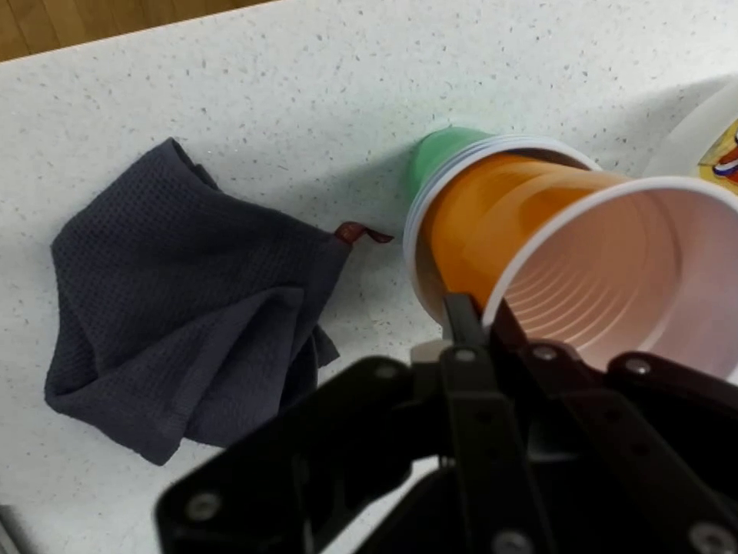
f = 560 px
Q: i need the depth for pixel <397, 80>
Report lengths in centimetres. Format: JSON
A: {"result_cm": 32.8}
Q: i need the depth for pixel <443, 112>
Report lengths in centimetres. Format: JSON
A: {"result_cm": 33.7}
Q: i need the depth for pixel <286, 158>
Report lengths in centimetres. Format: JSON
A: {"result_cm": 34.2}
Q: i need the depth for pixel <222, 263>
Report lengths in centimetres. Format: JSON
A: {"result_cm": 35.3}
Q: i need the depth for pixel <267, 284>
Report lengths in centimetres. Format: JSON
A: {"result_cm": 36.0}
